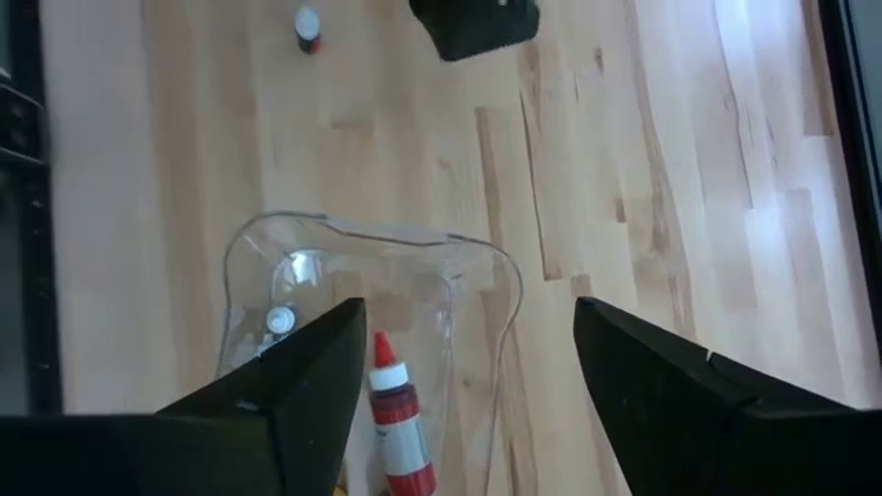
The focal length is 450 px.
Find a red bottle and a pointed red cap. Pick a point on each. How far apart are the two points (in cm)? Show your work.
Red bottle: at (408, 469), depth ≈ 31.0 cm
Pointed red cap: at (383, 356), depth ≈ 32.5 cm
Offset across the image ≈ 7.7 cm
Depth offset = 32.5 - 31.0 = 1.5 cm
Distance = sqrt(offset across the image^2 + depth offset^2) = sqrt(7.7^2 + 1.5^2) = 7.8 cm
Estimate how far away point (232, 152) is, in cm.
33.9
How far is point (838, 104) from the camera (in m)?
0.474
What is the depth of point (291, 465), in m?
0.064
